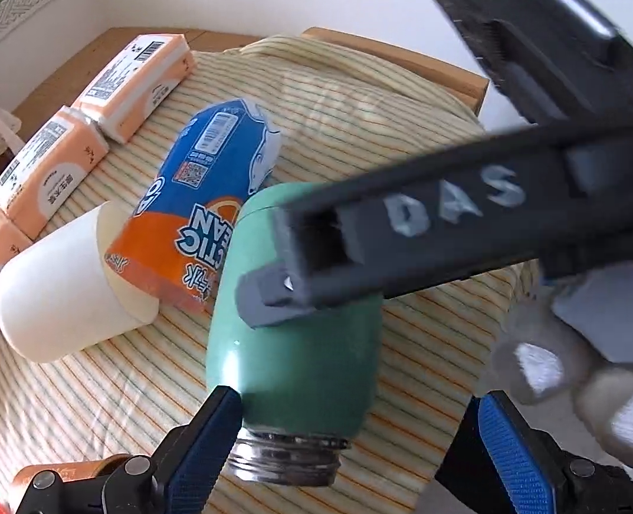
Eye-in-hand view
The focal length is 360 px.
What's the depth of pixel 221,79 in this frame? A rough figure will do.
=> About 0.32 metres.
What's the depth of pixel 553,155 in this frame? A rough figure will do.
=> About 0.05 metres.
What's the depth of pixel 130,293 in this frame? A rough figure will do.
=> About 0.18 metres.
